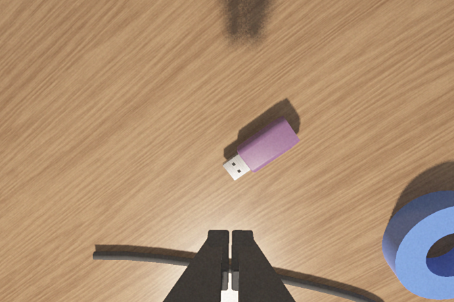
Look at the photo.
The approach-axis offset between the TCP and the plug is 2.3 inches.
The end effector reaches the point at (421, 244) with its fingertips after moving 4.4 inches to the right, 1.5 inches down and 1.9 inches forward.
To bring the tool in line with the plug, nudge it right.
